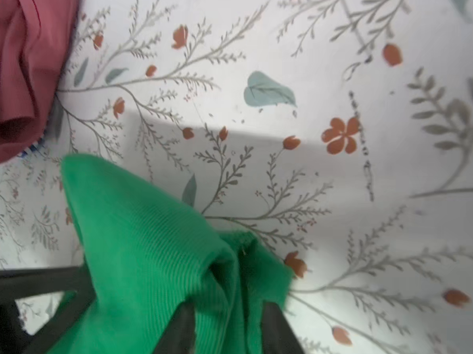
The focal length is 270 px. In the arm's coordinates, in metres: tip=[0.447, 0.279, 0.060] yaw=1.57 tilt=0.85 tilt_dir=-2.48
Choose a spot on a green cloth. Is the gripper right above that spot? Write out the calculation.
Green cloth: at (158, 257)
Spot straight below the gripper: (274, 291)
Gap right in the picture ≈ -0.029 m
Gap up in the picture ≈ 0.018 m
Picture right, in the arm's axes = (cos(yaw), sin(yaw)) = (cos(1.57), sin(1.57)) = (0.001, 1.000)
Picture up, in the arm's axes = (-sin(yaw), cos(yaw)) = (-1.000, 0.001)
Move = gap right · picture right + gap up · picture up = -0.029 · (0.001, 1.000) + 0.018 · (-1.000, 0.001) = (-0.018, -0.029) m
New position = tip + move = (0.447, 0.279) + (-0.018, -0.029) = (0.429, 0.250) m
Length of the move = √((-0.018)² + (-0.029)²) = 0.034 m
Lined up (within 0.02 m)? 0.034 ≥ 0.02, so no
